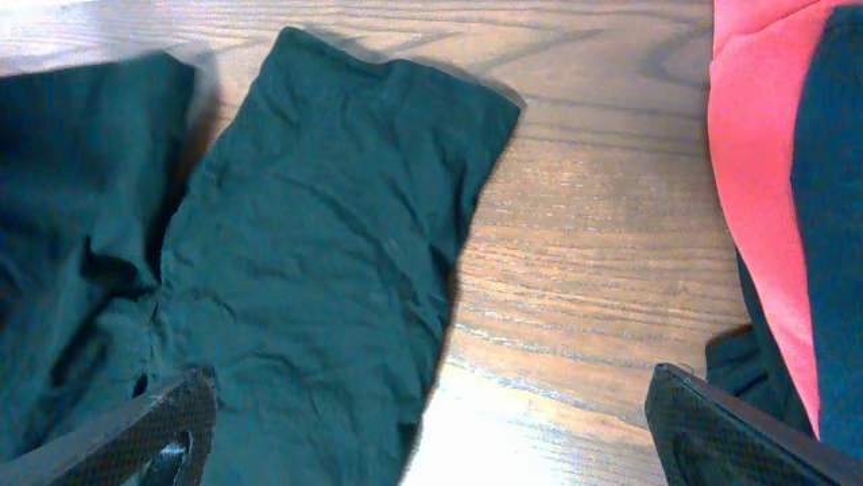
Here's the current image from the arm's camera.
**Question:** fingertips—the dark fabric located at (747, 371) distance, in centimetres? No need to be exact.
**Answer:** 23 centimetres

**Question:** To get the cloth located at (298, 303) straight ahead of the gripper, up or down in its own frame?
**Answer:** down

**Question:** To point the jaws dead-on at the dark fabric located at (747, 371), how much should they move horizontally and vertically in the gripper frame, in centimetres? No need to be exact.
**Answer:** right: 18 centimetres; down: 10 centimetres

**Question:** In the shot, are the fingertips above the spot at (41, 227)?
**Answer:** no

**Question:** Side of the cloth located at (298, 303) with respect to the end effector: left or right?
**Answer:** left

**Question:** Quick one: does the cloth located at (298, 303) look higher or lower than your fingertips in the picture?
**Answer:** higher

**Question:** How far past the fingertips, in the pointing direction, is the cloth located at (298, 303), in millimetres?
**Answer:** 230 millimetres

